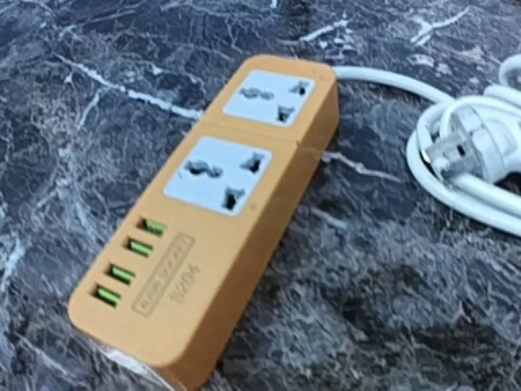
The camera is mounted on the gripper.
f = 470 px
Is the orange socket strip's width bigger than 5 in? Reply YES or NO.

NO

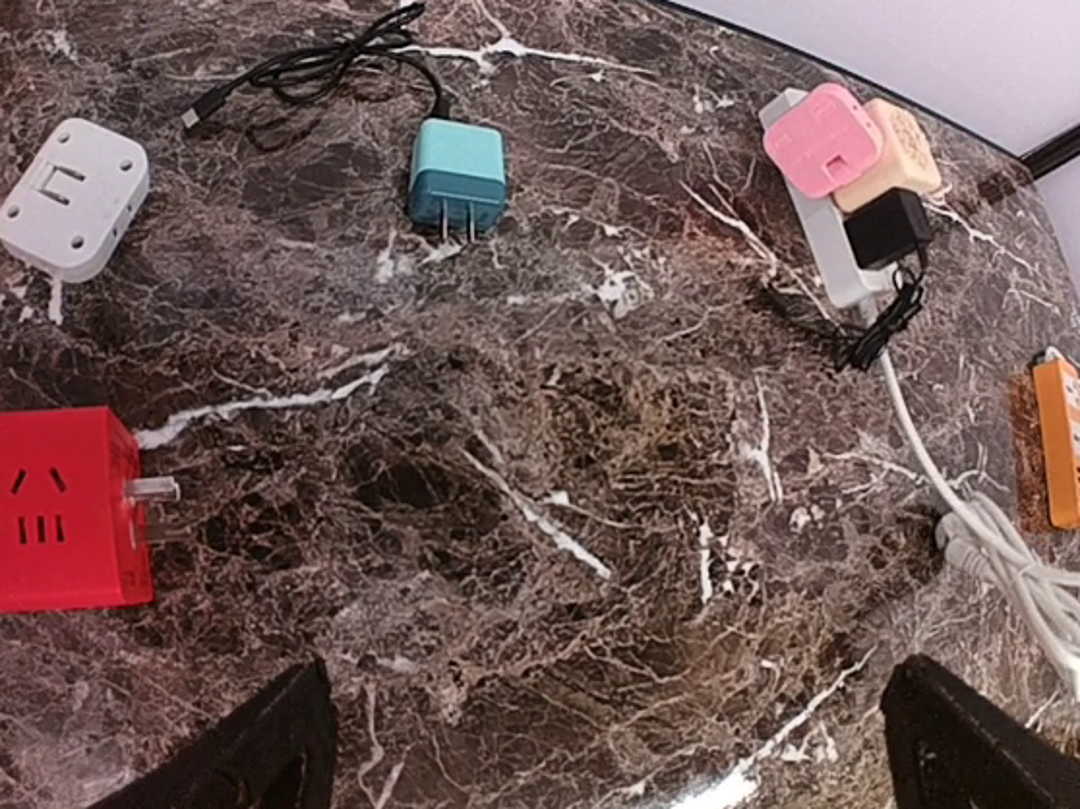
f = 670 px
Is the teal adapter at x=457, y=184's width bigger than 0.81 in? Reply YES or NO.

YES

